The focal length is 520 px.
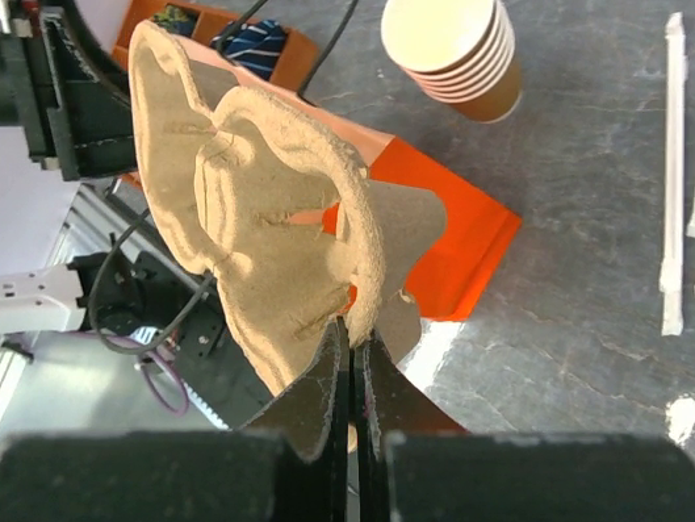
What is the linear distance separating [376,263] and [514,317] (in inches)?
15.45

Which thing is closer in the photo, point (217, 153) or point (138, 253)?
point (217, 153)

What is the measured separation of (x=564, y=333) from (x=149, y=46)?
0.394 m

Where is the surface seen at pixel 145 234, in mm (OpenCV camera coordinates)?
(-296, -38, 760)

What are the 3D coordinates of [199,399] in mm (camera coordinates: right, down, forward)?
(-191, 178, 666)

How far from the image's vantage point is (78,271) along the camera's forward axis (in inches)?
22.76

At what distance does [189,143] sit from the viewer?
10.13 inches

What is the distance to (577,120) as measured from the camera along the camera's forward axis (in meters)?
0.469

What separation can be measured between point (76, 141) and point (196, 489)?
0.350 metres

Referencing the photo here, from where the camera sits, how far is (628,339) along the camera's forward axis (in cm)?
42.6

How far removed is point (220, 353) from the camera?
2.149ft

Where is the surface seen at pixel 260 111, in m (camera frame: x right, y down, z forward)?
(-0.025, -0.043, 0.147)

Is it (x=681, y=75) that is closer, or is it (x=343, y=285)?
(x=343, y=285)

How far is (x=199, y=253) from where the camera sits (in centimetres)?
21.5

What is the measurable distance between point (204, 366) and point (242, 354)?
0.067 metres

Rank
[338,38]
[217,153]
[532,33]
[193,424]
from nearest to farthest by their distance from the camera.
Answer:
[217,153]
[532,33]
[338,38]
[193,424]

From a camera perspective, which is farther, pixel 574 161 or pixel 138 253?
pixel 138 253

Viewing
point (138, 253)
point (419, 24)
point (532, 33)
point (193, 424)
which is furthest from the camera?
point (138, 253)

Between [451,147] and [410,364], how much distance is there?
0.747 feet

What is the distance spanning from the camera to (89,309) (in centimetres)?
56.3

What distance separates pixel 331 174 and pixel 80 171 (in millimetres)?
270

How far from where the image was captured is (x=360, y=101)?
596 millimetres

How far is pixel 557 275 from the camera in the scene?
1.516 ft
